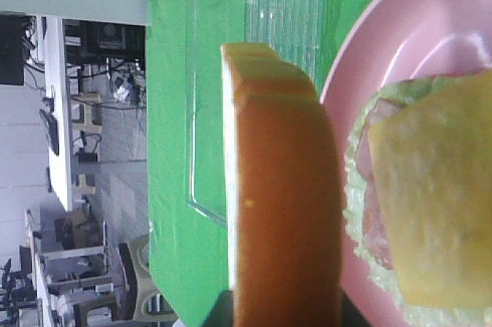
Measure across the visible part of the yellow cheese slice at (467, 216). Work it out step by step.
True span ≈ 8.5 cm
Opposite edges: (440, 90), (487, 305)
Span in the image = √((487 − 440)² + (305 − 90)²) = 220 px
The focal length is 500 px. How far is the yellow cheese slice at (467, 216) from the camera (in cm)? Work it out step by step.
Depth = focal length × true span ÷ span in the image = 500 × 8.5 ÷ 220 = 19.3 cm
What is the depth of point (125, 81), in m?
3.58
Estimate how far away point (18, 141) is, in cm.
428.0
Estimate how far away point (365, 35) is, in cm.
25.3
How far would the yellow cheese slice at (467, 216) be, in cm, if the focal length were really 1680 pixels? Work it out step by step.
Depth = focal length × true span ÷ span in the image = 1680 × 8.5 ÷ 220 = 64.9 cm
